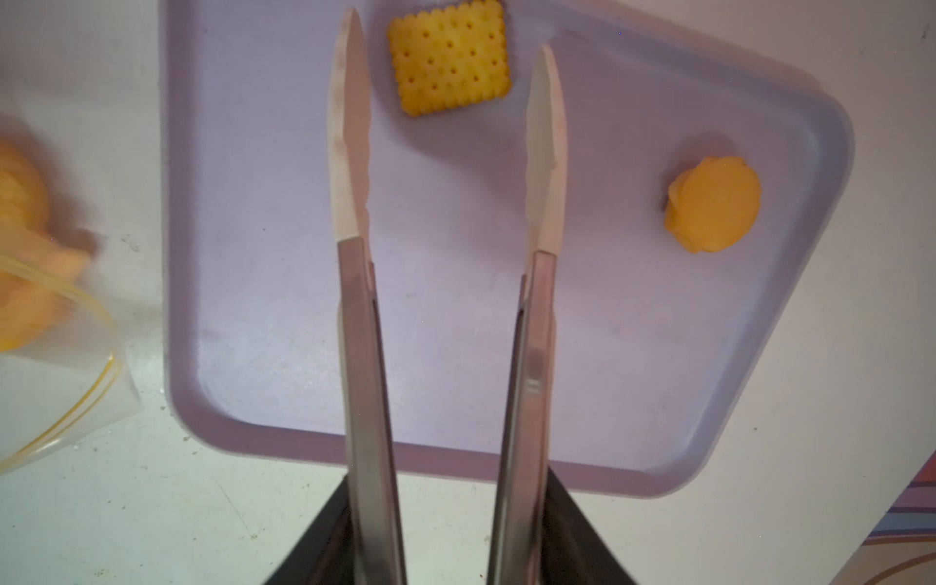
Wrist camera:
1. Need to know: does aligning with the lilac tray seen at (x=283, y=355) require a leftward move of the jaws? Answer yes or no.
Yes.
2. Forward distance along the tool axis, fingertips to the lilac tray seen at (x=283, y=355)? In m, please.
0.077 m.
